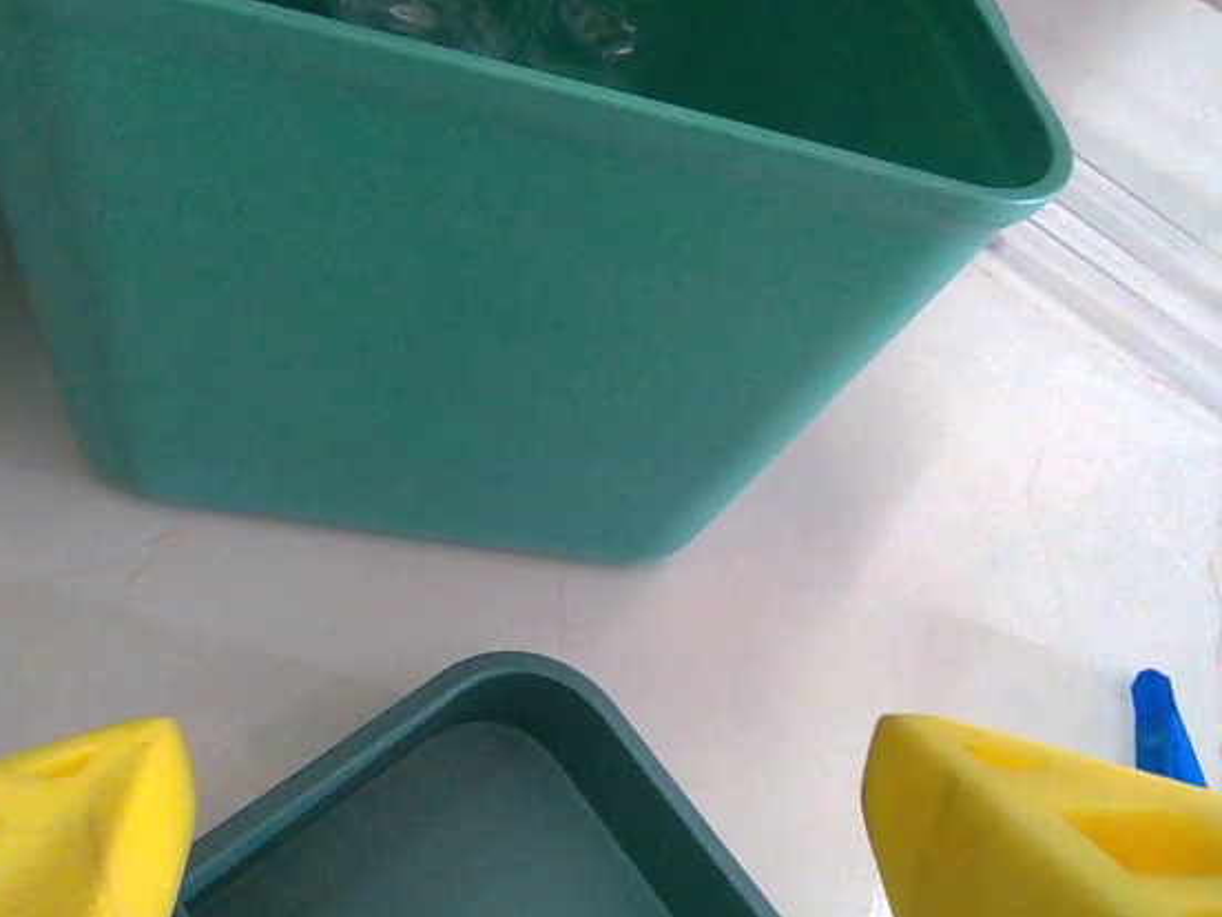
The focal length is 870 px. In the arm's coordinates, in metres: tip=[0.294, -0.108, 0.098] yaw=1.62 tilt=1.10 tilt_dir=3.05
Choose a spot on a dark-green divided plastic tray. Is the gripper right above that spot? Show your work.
Dark-green divided plastic tray: at (496, 829)
Spot straight below the gripper: (415, 888)
Offset right in the image ≈ 0.016 m
Offset up in the image ≈ 0.010 m
Image right, in the arm's axes = (cos(yaw), sin(yaw)) = (cos(1.62), sin(1.62)) = (-0.049, 0.999)
Image up, in the arm's axes = (-sin(yaw), cos(yaw)) = (-0.999, -0.049)
Move = offset right · image right + offset up · image up = 0.016 · (-0.049, 0.999) + 0.010 · (-0.999, -0.049) = (-0.011, 0.015) m
New position = tip + move = (0.294, -0.108) + (-0.011, 0.015) = (0.283, -0.093) m
Distance to move = √((-0.011)² + 0.015²) = 0.019 m
Lined up (within 0.02 m)? 0.019 < 0.02, so yes
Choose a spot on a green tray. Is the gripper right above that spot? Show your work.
Green tray: at (364, 280)
Spot straight below the gripper: (415, 888)
Offset right in the image ≈ -0.024 m
Offset up in the image ≈ 0.064 m
Image right, in the arm's axes = (cos(yaw), sin(yaw)) = (cos(1.62), sin(1.62)) = (-0.049, 0.999)
Image up, in the arm's axes = (-sin(yaw), cos(yaw)) = (-0.999, -0.049)
Move = offset right · image right + offset up · image up = -0.024 · (-0.049, 0.999) + 0.064 · (-0.999, -0.049) = (-0.063, -0.027) m
New position = tip + move = (0.294, -0.108) + (-0.063, -0.027) = (0.231, -0.135) m
Distance to move = √((-0.063)² + (-0.027)²) = 0.069 m
Lined up (within 0.02 m)? 0.069 ≥ 0.02, so no
